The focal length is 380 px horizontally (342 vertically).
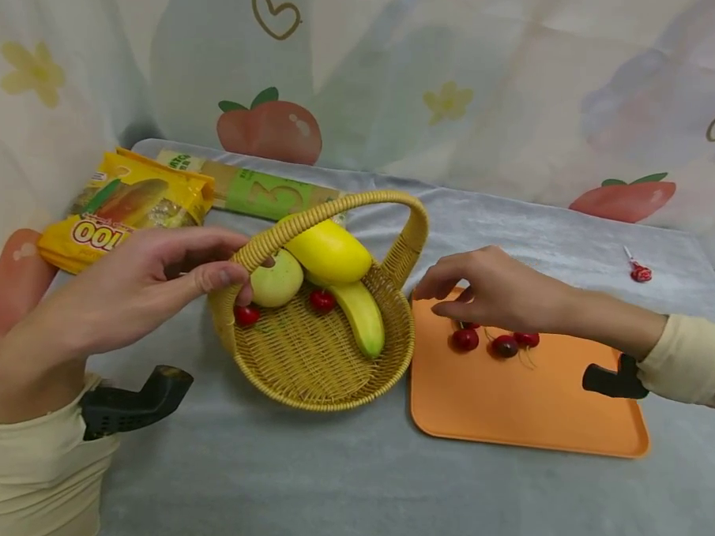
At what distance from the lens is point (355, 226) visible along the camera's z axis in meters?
0.572

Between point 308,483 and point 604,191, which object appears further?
point 604,191

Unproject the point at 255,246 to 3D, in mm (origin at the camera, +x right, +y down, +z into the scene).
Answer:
(-66, -15, 244)

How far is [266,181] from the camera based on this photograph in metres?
0.554

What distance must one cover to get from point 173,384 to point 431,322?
0.342 metres

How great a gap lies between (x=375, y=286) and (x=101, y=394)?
303 mm

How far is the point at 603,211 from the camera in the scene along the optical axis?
0.689m

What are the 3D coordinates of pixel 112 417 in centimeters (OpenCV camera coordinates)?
(-15.5, 10.5, 23.8)

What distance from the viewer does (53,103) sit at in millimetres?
426

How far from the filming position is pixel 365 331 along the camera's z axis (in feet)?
1.445

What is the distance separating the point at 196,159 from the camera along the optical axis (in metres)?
0.549

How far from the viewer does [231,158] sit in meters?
0.601

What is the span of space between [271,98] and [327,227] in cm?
25.1

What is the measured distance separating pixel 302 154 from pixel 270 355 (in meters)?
0.364

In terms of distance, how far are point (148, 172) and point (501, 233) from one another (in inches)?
20.32

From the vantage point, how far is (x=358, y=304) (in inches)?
17.68

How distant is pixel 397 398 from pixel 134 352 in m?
0.294

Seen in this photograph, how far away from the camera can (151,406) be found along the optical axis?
0.247 metres

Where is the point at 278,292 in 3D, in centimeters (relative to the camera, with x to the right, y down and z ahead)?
(-8.6, 3.0, 41.5)
